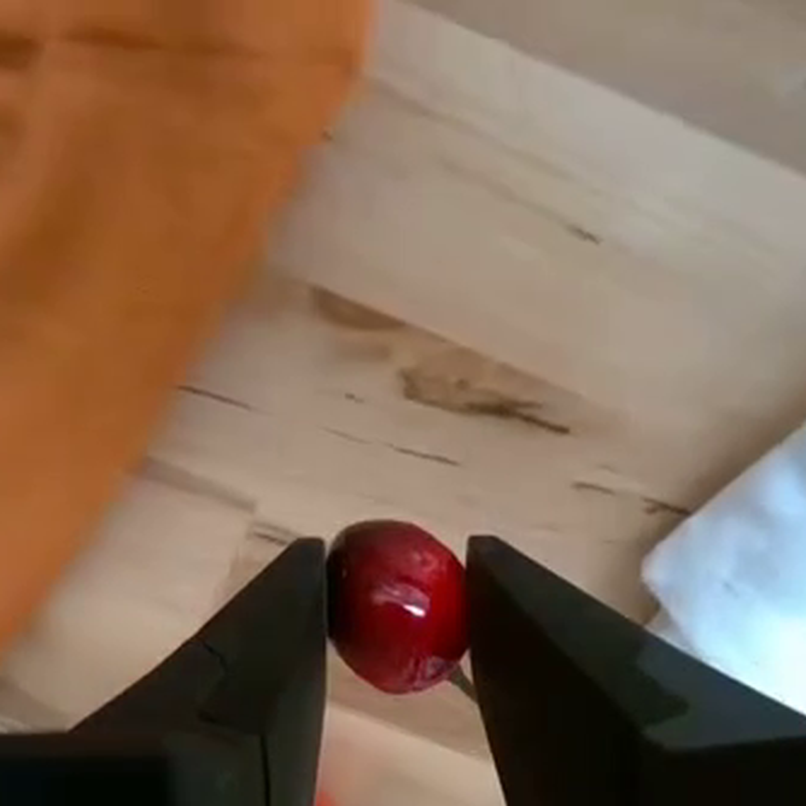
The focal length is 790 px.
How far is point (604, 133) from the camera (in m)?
0.12
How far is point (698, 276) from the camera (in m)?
0.12
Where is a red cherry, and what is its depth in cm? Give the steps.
Pixel: (394, 570)
Opposite edges: (393, 523), (400, 692)
Apparent size = √((400 − 393)² + (692 − 523)²) = 169 px
Actual size ≈ 2.2 cm
Distance = focal length × actual size / apparent size = 790 × 2.2 / 169 = 10.3 cm
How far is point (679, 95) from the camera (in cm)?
11.2
